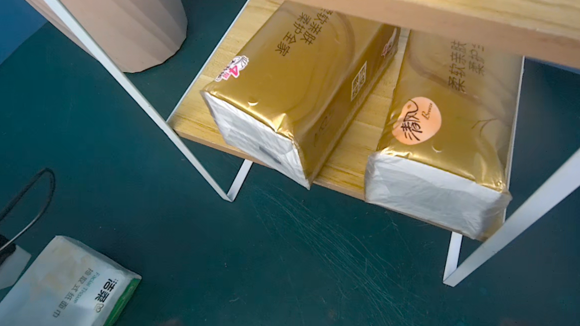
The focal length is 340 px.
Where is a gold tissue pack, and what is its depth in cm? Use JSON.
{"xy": [437, 176], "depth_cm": 19.6}
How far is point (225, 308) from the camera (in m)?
0.383
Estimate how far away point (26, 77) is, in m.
0.554
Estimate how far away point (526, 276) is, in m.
0.389
